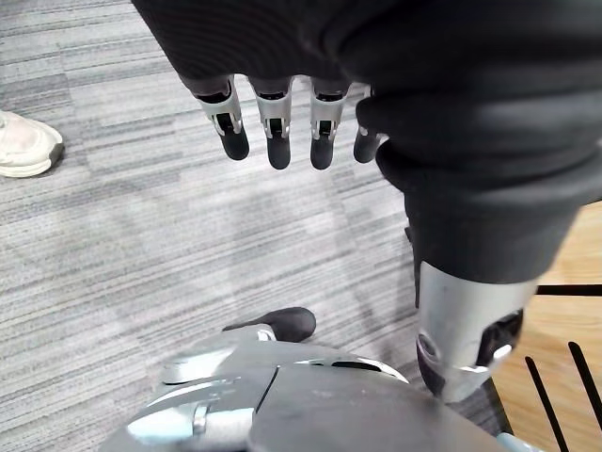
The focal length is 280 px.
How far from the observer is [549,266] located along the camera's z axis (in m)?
0.062

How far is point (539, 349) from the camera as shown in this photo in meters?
0.436

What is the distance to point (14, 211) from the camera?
0.511m

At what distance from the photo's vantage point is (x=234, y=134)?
156 mm

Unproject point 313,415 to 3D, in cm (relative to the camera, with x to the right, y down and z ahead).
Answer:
(0.2, 7.6, 12.0)

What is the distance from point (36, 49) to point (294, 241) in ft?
2.120

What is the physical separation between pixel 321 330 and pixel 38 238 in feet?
1.807

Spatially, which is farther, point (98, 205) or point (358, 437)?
point (98, 205)

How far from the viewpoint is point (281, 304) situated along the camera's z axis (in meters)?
0.573

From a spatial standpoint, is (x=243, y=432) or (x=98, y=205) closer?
(x=243, y=432)

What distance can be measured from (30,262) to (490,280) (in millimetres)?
696

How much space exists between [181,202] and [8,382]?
41.1cm

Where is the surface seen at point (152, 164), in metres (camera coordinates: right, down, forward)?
(-0.314, -0.141, 0.574)

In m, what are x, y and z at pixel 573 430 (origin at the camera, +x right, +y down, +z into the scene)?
(0.395, 0.293, 0.419)

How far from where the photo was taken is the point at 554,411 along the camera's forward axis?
17.42 inches

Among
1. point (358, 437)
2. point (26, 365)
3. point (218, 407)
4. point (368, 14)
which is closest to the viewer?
point (368, 14)

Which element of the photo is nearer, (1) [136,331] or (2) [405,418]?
(2) [405,418]

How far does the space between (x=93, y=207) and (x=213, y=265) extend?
0.811 ft

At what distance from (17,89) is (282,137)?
70.2 centimetres

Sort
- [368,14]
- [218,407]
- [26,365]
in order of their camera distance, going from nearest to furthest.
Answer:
[368,14] < [218,407] < [26,365]

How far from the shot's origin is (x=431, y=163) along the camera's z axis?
0.181 feet

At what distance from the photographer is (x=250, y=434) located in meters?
0.123

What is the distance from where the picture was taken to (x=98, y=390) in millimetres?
499
